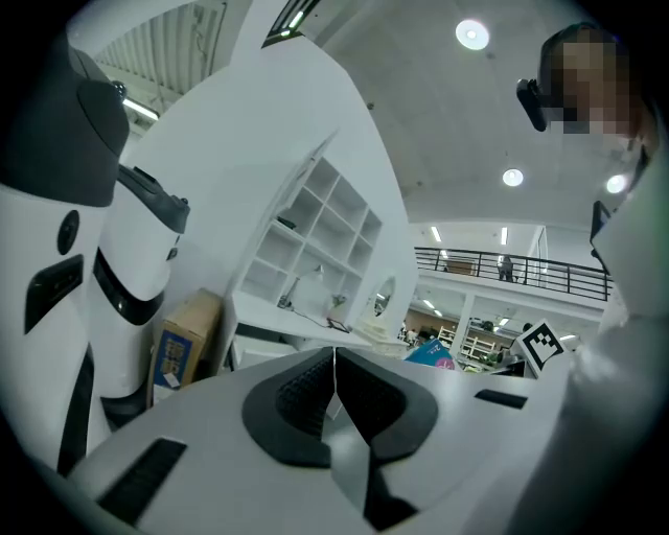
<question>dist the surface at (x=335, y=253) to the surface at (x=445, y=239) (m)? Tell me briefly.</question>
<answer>Somewhere around 5.54 m.</answer>
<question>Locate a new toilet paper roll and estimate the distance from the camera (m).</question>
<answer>The camera can't see the new toilet paper roll from here.</answer>
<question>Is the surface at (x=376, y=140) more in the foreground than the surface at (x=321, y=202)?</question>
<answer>Nope.</answer>
